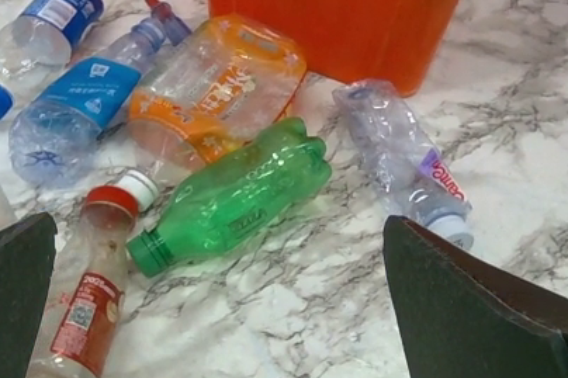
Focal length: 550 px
How far would the fingers have to move in a straight line to touch the green bottle at (225, 201)?
Answer:
235 mm
Tell me whether the green cap at (146, 249) is left or right of the end effector.
Answer:
Left
How far left or right of the fingertips is the blue-capped bottle at (31, 49)?
Answer:
185 mm to the left
What's the along-axis gap between the gripper tips and the green cap at (146, 249)?
Answer:
115 mm
